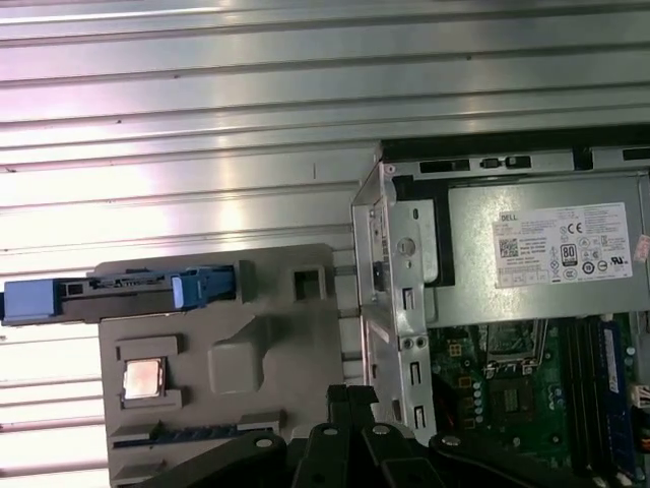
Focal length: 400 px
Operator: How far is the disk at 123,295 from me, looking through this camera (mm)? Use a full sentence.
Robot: In camera coordinates, the disk at 123,295 has a depth of 220 millimeters.
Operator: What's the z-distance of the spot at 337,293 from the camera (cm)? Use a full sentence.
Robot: Seen from the camera, the spot at 337,293 lies at a depth of 37.8 centimeters.
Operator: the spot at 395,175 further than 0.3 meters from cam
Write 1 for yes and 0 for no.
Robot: 0
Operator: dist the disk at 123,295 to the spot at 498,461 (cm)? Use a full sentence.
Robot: From the disk at 123,295 to the spot at 498,461 it is 19.7 centimeters.
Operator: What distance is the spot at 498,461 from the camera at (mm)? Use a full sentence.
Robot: The range from the camera to the spot at 498,461 is 97 millimeters.
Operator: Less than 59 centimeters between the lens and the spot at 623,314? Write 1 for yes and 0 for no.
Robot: 1
